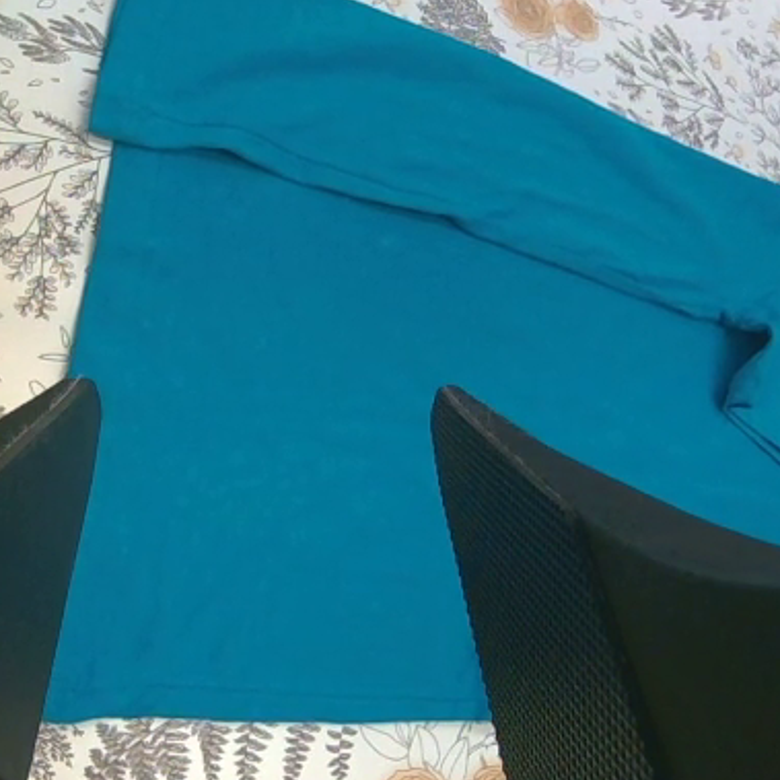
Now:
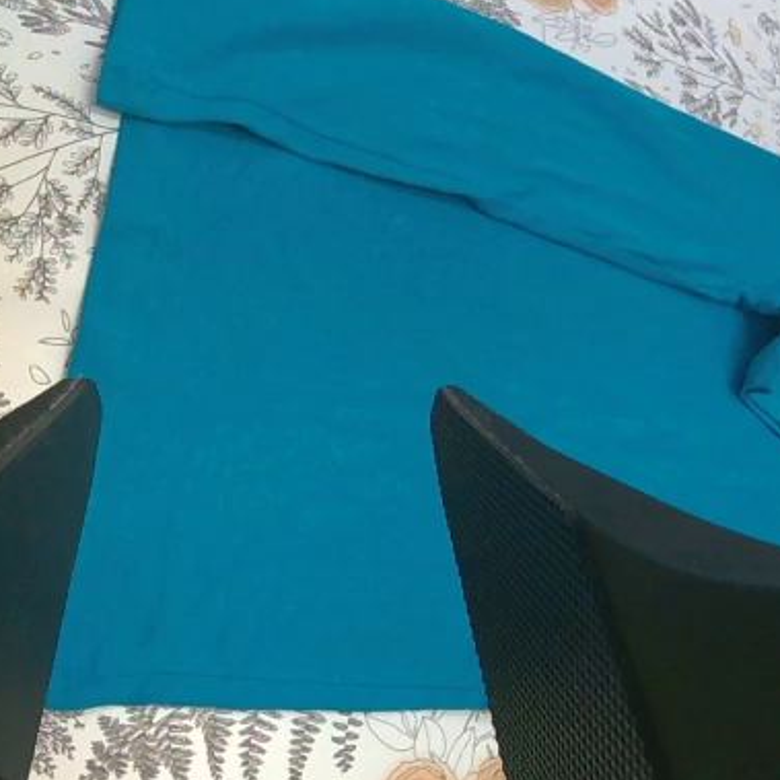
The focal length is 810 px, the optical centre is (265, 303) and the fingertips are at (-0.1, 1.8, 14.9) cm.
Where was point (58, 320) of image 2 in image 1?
[57, 336]
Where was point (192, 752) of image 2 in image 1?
[188, 759]
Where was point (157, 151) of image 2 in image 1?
[148, 176]
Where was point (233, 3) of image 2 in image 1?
[223, 33]
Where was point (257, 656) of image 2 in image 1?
[252, 667]
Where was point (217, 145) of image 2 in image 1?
[206, 169]
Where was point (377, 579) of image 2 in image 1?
[370, 591]
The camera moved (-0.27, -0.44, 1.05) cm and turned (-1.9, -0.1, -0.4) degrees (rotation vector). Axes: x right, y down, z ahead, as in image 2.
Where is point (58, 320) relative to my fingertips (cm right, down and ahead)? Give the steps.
Match in image 1: (57, 336)
Lens distortion: small
With the camera's turn undone = (57, 336) rotated by (1.9, 0.1, 0.4) degrees = (59, 308)
Shift in y = 308 - 320 = -12 px
Pixels from centre = 308 - 303 = 5 px
Depth = (focal length * move down - pixels from centre * move ahead) / shift = (810 * (-0.44) - 5 * 1.05) / (-12) = (-356.4 - 5.25) / (-12) = -361.65 / (-12) = 30.1 cm
Right of the camera = (x - centre x) * depth / focal length = (58 - 265) * 30.1 / 810 = -7.7 cm
Down from the camera = (y - centre y) * depth / focal length = (320 - 303) * 30.1 / 810 = 0.6 cm
From the fingertips = (right, down, depth) - fingertips = (-7.7, 0.6, 30.1) - (-0.1, 1.8, 14.9) = (-7.6, -1.2, 15.2) cm
Between the fingers? no
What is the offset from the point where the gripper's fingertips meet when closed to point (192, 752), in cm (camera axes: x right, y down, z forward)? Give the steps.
Match in image 1: (188, 759)
Lens distortion: small
With the camera's turn undone = (188, 759) rotated by (1.9, 0.1, 0.4) degrees = (188, 724)
Shift in y = 724 - 752 = -28 px
Pixels from centre = 724 - 303 = 421 px
Depth = (focal length * move down - pixels from centre * move ahead) / shift = (810 * (-0.44) - 421 * 1.05) / (-28) = (-356.4 - 442.05) / (-28) = -798.45 / (-28) = 28.5 cm
Right of the camera = (x - centre x) * depth / focal length = (192 - 265) * 28.5 / 810 = -2.6 cm
Down from the camera = (y - centre y) * depth / focal length = (752 - 303) * 28.5 / 810 = 15.8 cm
From the fingertips = (right, down, depth) - fingertips = (-2.6, 15.8, 28.5) - (-0.1, 1.8, 14.9) = (-2.5, 14.0, 13.6) cm
Between the fingers? no
